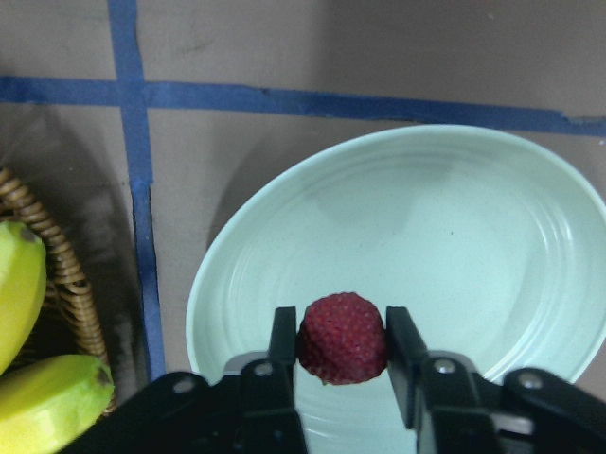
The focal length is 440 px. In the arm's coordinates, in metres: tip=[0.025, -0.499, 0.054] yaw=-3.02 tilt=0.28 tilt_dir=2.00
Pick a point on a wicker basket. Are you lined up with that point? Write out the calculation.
Wicker basket: at (68, 326)
Where the gripper would land: (342, 332)
Offset right in the image ~ -0.109 m
Offset up in the image ~ -0.009 m
Image right, in the arm's axes = (cos(yaw), sin(yaw)) = (cos(-3.02), sin(-3.02)) = (-0.993, -0.121)
Image up, in the arm's axes = (-sin(yaw), cos(yaw)) = (0.121, -0.993)
Move = offset right * image right + offset up * image up = -0.109 * (-0.993, -0.121) + (-0.009) * (0.121, -0.993) = (0.107, 0.022) m
Goal = tip + move = (0.025, -0.499) + (0.107, 0.022) = (0.132, -0.477) m
Distance to move = sqrt(0.107**2 + 0.022**2) = 0.109 m
Lined up (within 0.02 m)? 0.109 >= 0.02, so no
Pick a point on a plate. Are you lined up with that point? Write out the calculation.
Plate: at (464, 226)
Where the gripper would land: (342, 332)
Offset right in the image ~ 0.061 m
Offset up in the image ~ 0.015 m
Image right, in the arm's axes = (cos(yaw), sin(yaw)) = (cos(-3.02), sin(-3.02)) = (-0.993, -0.121)
Image up, in the arm's axes = (-sin(yaw), cos(yaw)) = (0.121, -0.993)
Move = offset right * image right + offset up * image up = 0.061 * (-0.993, -0.121) + 0.015 * (0.121, -0.993) = (-0.059, -0.022) m
Goal = tip + move = (0.025, -0.499) + (-0.059, -0.022) = (-0.034, -0.521) m
Distance to move = sqrt((-0.059)**2 + (-0.022)**2) = 0.063 m
Lined up (within 0.02 m)? 0.063 >= 0.02, so no
